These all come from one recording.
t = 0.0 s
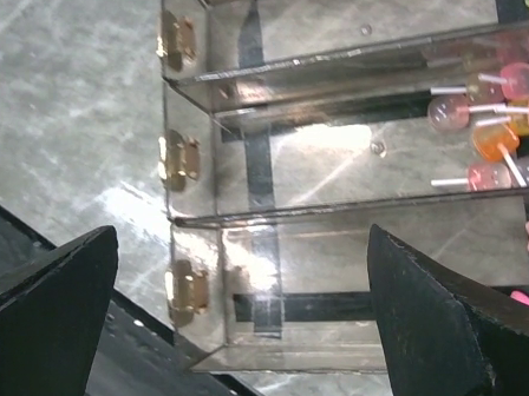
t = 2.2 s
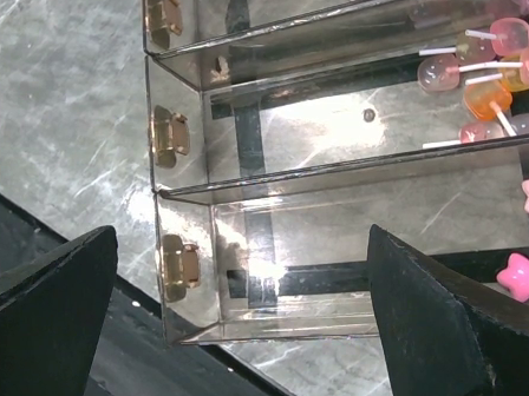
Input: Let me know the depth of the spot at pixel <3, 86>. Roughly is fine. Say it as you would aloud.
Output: Three hundred eighty-one millimetres
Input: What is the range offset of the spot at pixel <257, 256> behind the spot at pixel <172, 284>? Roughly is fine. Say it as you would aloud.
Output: Forty-six millimetres
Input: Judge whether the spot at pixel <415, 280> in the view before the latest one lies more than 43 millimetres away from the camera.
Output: Yep
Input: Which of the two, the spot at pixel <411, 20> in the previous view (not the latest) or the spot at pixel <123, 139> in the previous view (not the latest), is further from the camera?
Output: The spot at pixel <123, 139> in the previous view (not the latest)
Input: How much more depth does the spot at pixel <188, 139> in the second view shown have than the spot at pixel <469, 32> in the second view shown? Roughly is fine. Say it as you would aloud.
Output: Forty-five millimetres
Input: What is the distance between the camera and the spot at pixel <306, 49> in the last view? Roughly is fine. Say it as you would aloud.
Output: Two hundred seventy millimetres
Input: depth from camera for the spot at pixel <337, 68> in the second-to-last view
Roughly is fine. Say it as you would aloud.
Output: Two hundred fifty-eight millimetres
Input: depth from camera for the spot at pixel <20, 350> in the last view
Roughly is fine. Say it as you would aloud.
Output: Ninety-one millimetres
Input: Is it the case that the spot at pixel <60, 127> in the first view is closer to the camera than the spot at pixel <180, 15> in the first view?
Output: Nope
